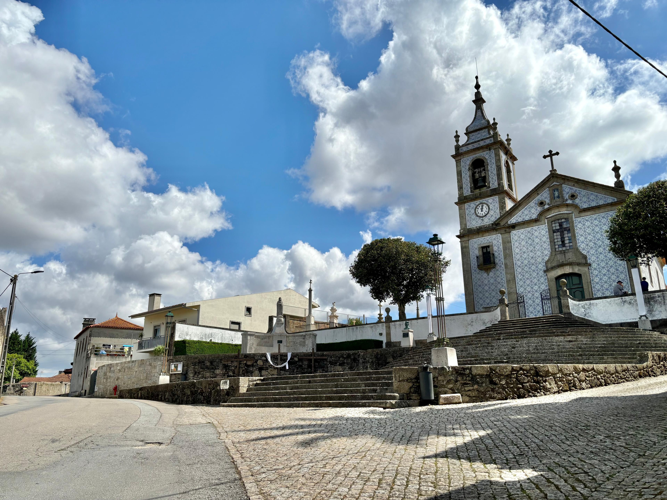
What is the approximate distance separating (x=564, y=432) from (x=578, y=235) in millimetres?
21130

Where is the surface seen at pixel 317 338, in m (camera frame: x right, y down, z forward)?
(-0.92, 5.04, 27.00)

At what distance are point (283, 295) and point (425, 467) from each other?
37849mm

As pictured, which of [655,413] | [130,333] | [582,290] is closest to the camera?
[655,413]

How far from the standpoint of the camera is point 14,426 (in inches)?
318

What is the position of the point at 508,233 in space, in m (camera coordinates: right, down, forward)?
(9.81, -0.91, 26.42)

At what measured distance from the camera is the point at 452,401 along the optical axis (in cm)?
1016

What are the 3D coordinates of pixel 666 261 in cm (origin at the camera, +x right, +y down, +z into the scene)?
(1735, 58, 2458)

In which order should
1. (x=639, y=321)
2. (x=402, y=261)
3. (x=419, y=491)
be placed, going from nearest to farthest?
1. (x=419, y=491)
2. (x=639, y=321)
3. (x=402, y=261)

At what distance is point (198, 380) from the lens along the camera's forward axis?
15.7 meters

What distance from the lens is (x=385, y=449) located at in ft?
17.1

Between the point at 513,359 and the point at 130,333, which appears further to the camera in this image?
the point at 130,333

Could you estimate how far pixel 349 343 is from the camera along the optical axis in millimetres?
24750

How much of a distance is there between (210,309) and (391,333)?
57.1ft

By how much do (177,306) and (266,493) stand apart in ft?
111

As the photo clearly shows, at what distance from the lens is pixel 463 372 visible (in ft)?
34.4

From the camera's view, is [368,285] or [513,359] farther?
[368,285]

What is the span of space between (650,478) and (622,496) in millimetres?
509

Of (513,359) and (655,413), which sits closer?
(655,413)

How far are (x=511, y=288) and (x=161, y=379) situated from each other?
18.2 m

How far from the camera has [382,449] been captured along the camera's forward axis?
17.3 feet

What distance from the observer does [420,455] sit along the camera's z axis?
4.82 metres

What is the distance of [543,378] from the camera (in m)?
10.7
